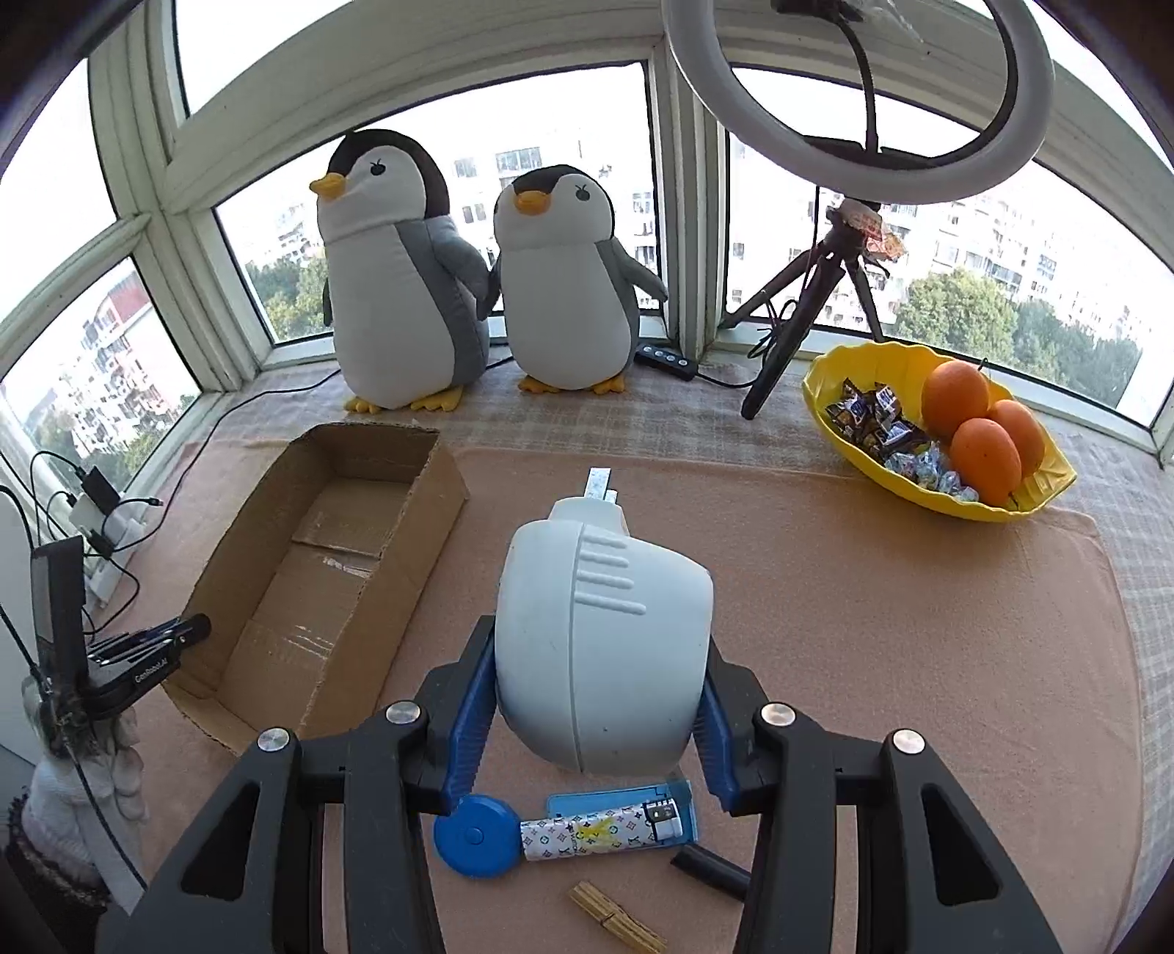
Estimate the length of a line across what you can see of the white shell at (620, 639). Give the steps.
Physical size ≈ 4.7 cm
Edge pixels: (494, 622), (707, 652)
Size in the image = sqrt((707 - 494)^2 + (652 - 622)^2) = 215 px
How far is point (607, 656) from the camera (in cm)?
8.8
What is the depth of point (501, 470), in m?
0.371
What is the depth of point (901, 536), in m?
0.286
